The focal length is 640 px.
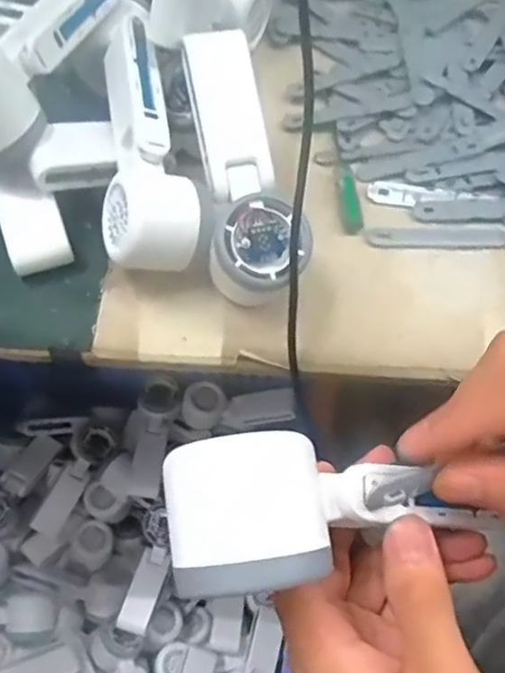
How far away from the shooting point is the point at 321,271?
1.411 ft

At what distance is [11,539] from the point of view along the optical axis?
2.671 feet

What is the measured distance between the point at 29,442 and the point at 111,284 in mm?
528

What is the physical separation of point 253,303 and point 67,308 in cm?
12.0

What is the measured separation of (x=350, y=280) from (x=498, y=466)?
0.694ft

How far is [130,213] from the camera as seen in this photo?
380 mm

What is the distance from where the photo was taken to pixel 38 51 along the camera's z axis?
409 mm

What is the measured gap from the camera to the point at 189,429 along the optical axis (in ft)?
2.796

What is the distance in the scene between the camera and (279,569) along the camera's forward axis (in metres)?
0.205

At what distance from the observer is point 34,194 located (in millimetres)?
422

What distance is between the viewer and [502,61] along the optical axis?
517 millimetres

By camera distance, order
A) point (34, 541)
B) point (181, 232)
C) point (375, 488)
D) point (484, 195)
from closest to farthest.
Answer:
point (375, 488), point (181, 232), point (484, 195), point (34, 541)

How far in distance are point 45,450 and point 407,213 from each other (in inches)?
24.82

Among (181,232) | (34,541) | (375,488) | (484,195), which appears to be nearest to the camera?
(375,488)

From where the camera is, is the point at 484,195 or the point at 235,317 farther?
the point at 484,195

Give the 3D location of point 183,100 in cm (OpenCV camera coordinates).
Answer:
(-4.6, -15.5, 43.5)

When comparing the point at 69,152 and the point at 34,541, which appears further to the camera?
the point at 34,541

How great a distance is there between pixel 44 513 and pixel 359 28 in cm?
65.4

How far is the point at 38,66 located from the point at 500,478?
362mm

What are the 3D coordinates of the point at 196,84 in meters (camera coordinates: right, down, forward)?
(-0.035, -0.154, 0.406)

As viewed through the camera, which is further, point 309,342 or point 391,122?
point 391,122

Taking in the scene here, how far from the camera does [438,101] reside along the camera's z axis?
1.624ft

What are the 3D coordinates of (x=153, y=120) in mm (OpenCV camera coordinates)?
(-61, -133, 405)
